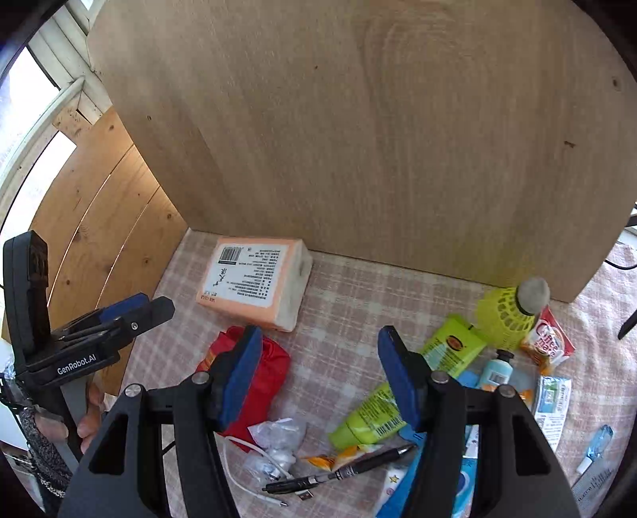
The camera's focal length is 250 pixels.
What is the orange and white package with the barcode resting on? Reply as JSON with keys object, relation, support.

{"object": "orange and white package", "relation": "on", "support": "checked cloth"}

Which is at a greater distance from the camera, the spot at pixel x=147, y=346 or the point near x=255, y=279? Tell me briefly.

The spot at pixel x=147, y=346 is the more distant one.

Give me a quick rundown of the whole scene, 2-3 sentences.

A wrist or handheld gripper with black, blue-tipped fingers hovers over a checked cloth scattered with small items such as tubes, packets, a pen and a boxy orange and white package. A large plain brown panel stands behind them. At the left, someone's hand is by a black device, with planks and bright windows beyond.

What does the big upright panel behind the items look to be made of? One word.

Wood

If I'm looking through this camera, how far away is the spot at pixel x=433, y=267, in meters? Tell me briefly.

Roughly 0.214 m from the viewpoint.

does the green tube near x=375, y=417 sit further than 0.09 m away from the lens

yes

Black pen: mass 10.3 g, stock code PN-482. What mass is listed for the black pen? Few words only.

10.3 g

